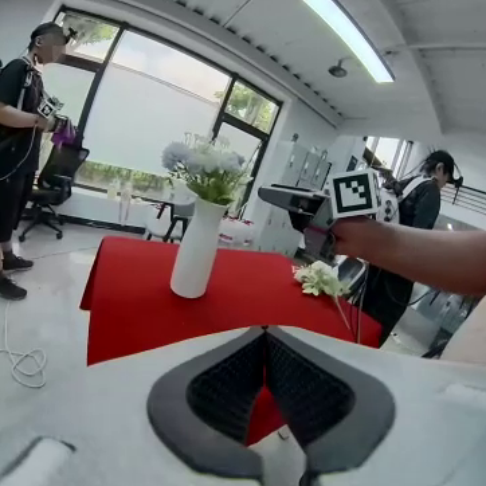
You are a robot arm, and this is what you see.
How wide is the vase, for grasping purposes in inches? Roughly 3.2in.
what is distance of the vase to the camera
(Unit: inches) Roughly 17.3in.
